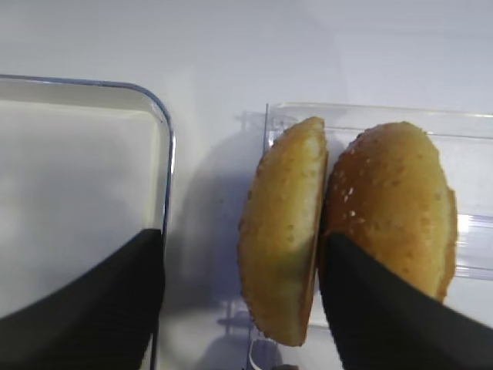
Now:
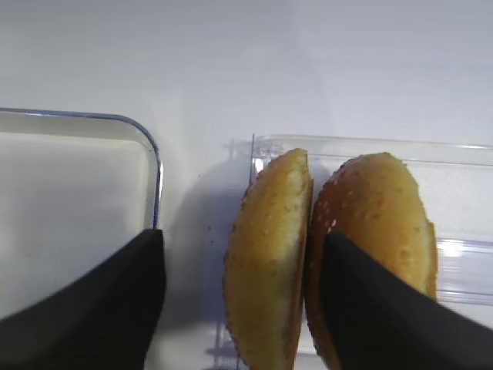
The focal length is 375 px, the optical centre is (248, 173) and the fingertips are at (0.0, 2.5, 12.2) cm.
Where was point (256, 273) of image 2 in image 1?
[273, 238]
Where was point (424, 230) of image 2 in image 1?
[444, 198]
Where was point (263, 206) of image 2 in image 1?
[279, 172]
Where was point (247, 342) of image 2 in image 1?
[262, 306]
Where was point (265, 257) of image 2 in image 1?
[281, 223]
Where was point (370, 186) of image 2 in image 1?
[390, 153]
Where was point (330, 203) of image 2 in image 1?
[346, 172]
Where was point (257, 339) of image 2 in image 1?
[272, 302]
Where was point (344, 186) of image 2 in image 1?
[362, 154]
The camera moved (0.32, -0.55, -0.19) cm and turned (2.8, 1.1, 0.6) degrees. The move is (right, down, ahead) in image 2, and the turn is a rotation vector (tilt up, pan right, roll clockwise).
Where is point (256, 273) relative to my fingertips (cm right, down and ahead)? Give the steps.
In image 1: (273, 238)
Lens distortion: small
Without the rotation = (273, 238) rotated by (-2.8, -1.1, -0.6) degrees = (267, 257)
Shift in y = 257 - 273 = -16 px
Pixels from centre = 257 - 173 = 84 px
Depth = (focal length * move down - pixels from centre * move ahead) / shift = (375 * (-0.55) - 84 * (-0.19)) / (-16) = (-206.25 - (-15.96)) / (-16) = -190.29 / (-16) = 11.9 cm
Right of the camera = (x - centre x) * depth / focal length = (256 - 248) * 11.9 / 375 = 0.3 cm
Down from the camera = (y - centre y) * depth / focal length = (273 - 173) * 11.9 / 375 = 3.2 cm
From the fingertips = (right, down, depth) - fingertips = (0.3, 3.2, 11.9) - (0.0, 2.5, 12.2) = (0.3, 0.7, -0.3) cm
Between the fingers? yes
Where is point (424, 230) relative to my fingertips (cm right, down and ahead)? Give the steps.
In image 1: (444, 198)
Lens distortion: small
Without the rotation = (444, 198) rotated by (-2.8, -1.1, -0.6) degrees = (436, 214)
Shift in y = 214 - 230 = -16 px
Pixels from centre = 214 - 173 = 41 px
Depth = (focal length * move down - pixels from centre * move ahead) / shift = (375 * (-0.55) - 41 * (-0.19)) / (-16) = (-206.25 - (-7.79)) / (-16) = -198.46 / (-16) = 12.4 cm
Right of the camera = (x - centre x) * depth / focal length = (424 - 248) * 12.4 / 375 = 5.8 cm
Down from the camera = (y - centre y) * depth / focal length = (230 - 173) * 12.4 / 375 = 1.9 cm
From the fingertips = (right, down, depth) - fingertips = (5.8, 1.9, 12.4) - (0.0, 2.5, 12.2) = (5.8, -0.6, 0.2) cm
Between the fingers? no
